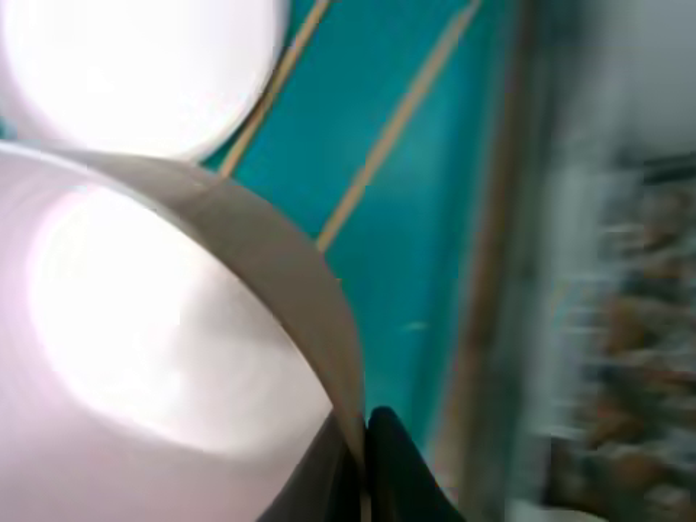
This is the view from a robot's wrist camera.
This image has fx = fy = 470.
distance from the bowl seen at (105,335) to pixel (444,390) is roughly 7.4 in
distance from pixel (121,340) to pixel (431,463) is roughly 7.9 in
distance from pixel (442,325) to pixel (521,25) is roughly 6.7 in
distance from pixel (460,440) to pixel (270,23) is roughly 10.2 in
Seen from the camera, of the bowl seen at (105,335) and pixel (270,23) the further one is pixel (270,23).
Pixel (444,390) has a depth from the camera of 10.8 in.
